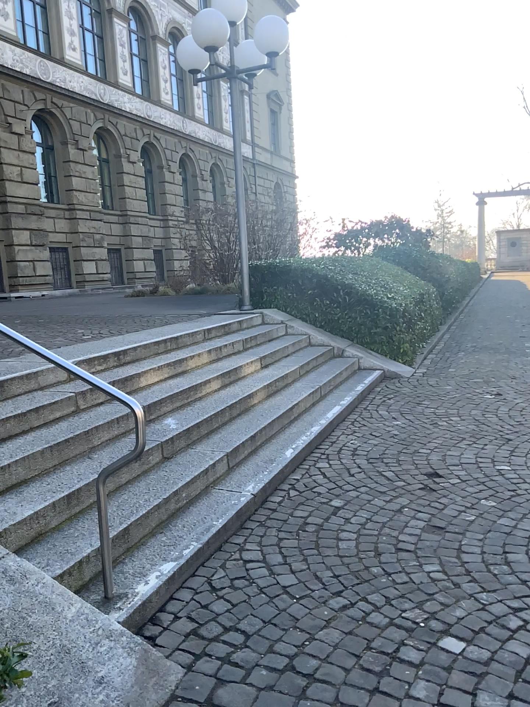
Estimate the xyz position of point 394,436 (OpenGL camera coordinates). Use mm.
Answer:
(1110, -768, -4973)

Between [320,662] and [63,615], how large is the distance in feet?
3.33

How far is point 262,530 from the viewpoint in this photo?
3355 mm

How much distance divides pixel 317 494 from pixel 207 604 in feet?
4.50

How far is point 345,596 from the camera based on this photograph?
2676mm

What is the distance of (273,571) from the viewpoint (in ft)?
9.58

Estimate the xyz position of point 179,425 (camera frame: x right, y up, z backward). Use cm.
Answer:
(-61, -58, -427)

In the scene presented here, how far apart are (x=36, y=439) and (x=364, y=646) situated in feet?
7.24

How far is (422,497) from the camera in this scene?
3760mm

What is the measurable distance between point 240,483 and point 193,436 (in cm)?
64

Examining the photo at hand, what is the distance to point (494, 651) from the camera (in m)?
2.25

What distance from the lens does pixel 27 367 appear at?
4.33m

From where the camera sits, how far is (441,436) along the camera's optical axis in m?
4.91

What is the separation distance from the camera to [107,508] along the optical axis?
3.16m

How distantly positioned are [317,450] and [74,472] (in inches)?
79.8

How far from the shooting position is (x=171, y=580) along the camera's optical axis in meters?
2.78

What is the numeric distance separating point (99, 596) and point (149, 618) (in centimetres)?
24

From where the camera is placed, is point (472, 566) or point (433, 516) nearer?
point (472, 566)

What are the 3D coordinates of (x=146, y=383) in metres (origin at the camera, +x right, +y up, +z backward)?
(-0.95, -0.31, -4.76)
